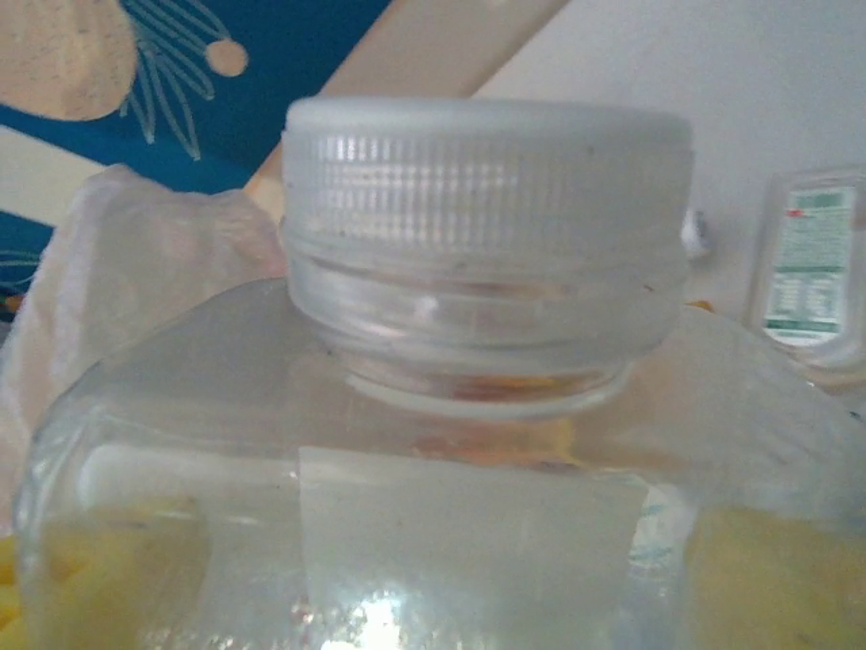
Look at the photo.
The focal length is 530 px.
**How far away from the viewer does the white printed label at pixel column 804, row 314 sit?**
24.4cm

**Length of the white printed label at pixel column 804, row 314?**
7.7cm

